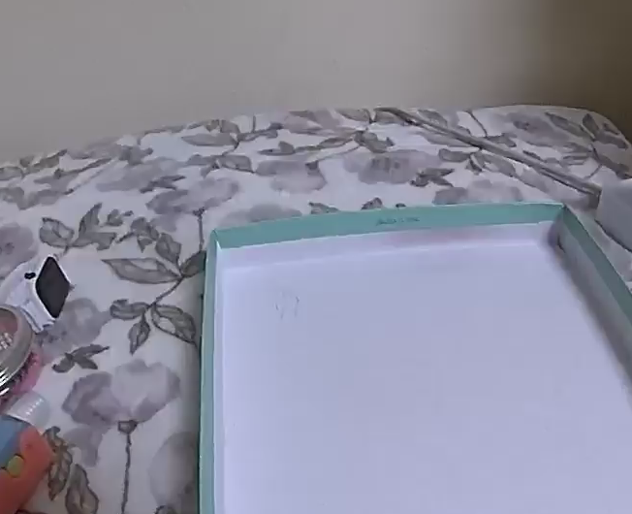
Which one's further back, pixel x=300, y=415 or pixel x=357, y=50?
pixel x=357, y=50

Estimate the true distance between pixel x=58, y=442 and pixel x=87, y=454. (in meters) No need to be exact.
0.02

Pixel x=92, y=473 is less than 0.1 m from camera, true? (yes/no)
no

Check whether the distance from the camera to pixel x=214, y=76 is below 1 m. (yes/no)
yes

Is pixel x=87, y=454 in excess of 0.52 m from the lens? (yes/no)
no

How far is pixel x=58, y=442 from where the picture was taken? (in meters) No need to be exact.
0.28

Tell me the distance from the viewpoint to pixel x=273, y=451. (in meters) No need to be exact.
0.26

